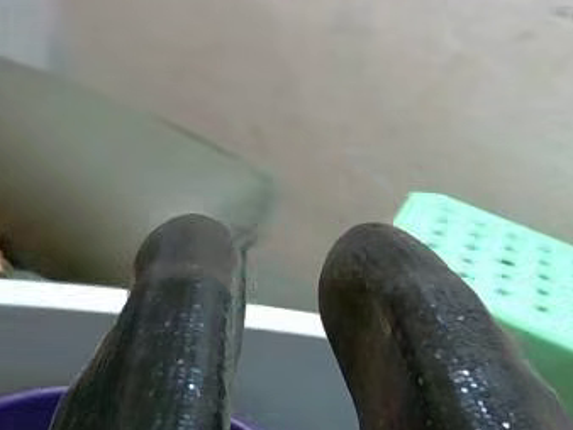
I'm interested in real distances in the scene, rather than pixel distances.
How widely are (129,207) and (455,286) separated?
72.2 centimetres

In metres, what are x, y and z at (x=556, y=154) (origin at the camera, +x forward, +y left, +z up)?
(0.929, -0.354, 0.080)

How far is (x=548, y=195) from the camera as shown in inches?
37.23

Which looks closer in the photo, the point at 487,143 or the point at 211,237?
the point at 211,237

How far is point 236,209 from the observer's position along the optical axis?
803mm

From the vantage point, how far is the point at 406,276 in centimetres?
8.0

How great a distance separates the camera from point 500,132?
961 millimetres

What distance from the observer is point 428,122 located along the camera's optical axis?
3.334 feet

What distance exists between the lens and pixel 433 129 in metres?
1.015

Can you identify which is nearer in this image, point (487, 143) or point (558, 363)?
point (558, 363)

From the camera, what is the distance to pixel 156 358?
0.208 feet

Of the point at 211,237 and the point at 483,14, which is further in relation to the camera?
the point at 483,14

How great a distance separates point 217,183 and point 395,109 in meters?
0.354

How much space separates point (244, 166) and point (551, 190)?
1.363ft

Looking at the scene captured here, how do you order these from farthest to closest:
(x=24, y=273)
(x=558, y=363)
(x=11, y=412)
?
(x=24, y=273)
(x=558, y=363)
(x=11, y=412)

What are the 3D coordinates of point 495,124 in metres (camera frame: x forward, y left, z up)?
(0.964, -0.286, 0.126)

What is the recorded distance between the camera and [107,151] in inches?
31.95

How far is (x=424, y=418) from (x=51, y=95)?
2.905ft

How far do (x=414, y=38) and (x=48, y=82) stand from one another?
0.522m

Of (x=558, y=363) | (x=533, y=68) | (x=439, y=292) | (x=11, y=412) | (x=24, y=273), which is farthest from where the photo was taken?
(x=533, y=68)

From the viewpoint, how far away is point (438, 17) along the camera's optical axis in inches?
38.48

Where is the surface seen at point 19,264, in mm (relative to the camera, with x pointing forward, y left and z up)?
(794, 316, -59)

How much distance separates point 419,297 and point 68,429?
0.126ft
